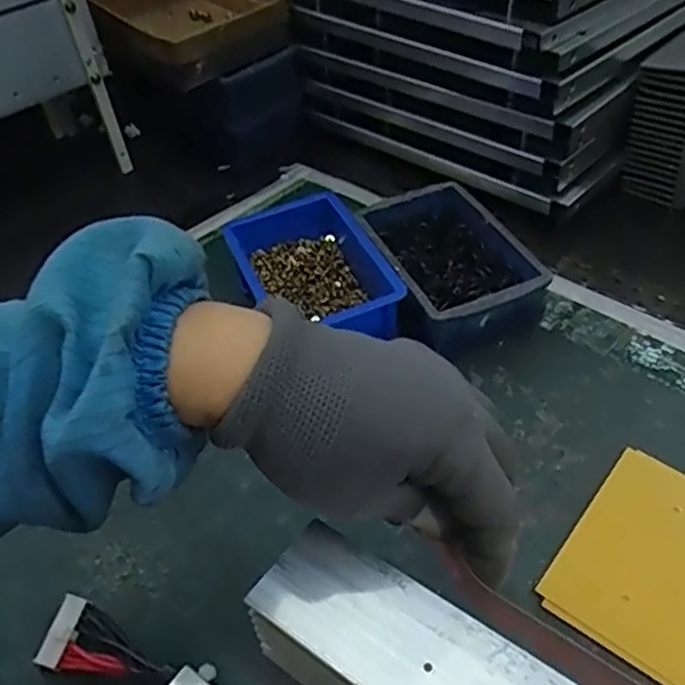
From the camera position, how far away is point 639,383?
46.2 centimetres

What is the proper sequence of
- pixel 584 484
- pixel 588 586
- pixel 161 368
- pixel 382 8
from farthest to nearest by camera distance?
1. pixel 382 8
2. pixel 584 484
3. pixel 588 586
4. pixel 161 368

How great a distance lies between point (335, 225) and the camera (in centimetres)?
56.8

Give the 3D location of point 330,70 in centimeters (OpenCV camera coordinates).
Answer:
(-1.2, -27.5, 68.7)

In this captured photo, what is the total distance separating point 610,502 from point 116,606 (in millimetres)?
288

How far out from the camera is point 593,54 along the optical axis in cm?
50.9

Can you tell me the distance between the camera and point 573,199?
1.874 ft

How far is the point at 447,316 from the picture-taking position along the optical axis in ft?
1.485

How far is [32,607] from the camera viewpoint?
15.02 inches

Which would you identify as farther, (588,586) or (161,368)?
(588,586)

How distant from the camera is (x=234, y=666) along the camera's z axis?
362 mm

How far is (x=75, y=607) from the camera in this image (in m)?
0.367

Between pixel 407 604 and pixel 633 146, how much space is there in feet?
1.595

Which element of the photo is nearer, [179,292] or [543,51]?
[179,292]

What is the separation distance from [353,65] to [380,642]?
573 millimetres

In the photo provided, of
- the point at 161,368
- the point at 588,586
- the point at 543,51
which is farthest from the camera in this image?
the point at 543,51

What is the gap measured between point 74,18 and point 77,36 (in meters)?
0.016

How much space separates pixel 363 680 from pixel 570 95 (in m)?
0.438

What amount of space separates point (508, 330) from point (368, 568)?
0.274 metres

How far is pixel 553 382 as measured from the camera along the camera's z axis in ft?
1.538

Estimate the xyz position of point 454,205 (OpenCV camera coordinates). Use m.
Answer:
(0.092, -0.112, 0.556)

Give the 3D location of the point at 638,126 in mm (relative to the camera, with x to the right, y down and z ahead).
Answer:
(253, -185, 582)

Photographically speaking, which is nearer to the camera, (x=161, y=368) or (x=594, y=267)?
(x=161, y=368)
